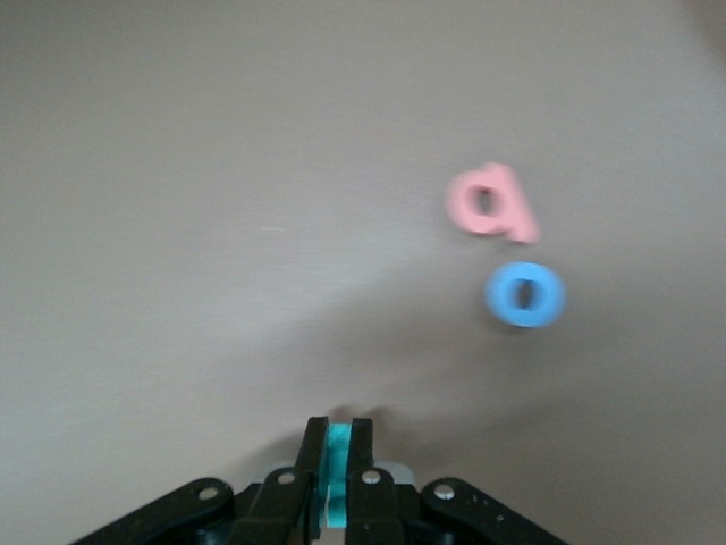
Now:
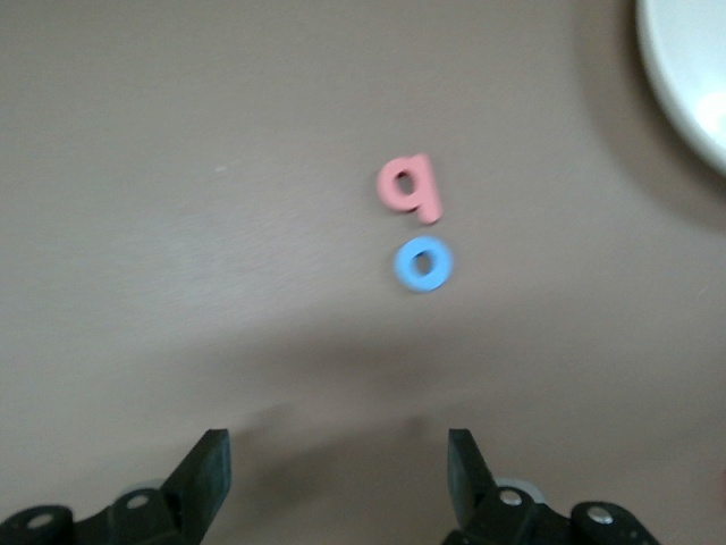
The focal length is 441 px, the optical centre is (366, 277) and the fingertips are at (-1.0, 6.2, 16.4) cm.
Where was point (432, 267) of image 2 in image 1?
[539, 301]
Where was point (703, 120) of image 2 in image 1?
out of view
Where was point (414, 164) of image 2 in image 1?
[494, 177]
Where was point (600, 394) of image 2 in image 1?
out of view
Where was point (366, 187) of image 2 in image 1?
[438, 212]
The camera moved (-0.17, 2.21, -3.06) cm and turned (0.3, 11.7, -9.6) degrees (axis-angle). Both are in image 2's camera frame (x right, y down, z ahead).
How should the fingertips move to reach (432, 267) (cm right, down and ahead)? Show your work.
Same point in image 1: (539, 301)
Lens distortion: small
Corrected for the turn = (539, 301) rotated by (-0.3, -11.7, 9.6) degrees = (436, 322)
Parallax in y = 322 - 267 = 55 px
Pixels from centre = 322 - 277 = 45 px
Depth = (focal length * move down - pixels from centre * move ahead) / parallax = (441 * 2.21 - 45 * (-3.06)) / 55 = (974.61 - (-137.7)) / 55 = 1112.31 / 55 = 20.2 cm
Right of the camera = (x - centre x) * depth / focal length = (432 - 366) * 20.2 / 441 = 3.0 cm
Down from the camera = (y - centre y) * depth / focal length = (267 - 277) * 20.2 / 441 = -0.5 cm
Offset = (right, down, depth) - fingertips = (3.0, -0.5, 20.2) - (-1.0, 6.2, 16.4) = (4.0, -6.7, 3.8) cm
If I closed now, would that point be between the fingertips? no
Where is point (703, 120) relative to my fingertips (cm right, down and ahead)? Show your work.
Same point in image 1: out of view, so can't triangulate
Depth by eye: about 23.2 cm
Right of the camera: about 18.0 cm
Down from the camera: about -8.3 cm
Offset = (right, down, depth) - fingertips = (18.0, -8.3, 23.2) - (-1.0, 6.2, 16.4) = (19.0, -14.5, 6.8) cm
If I closed now, would that point be between the fingertips? no
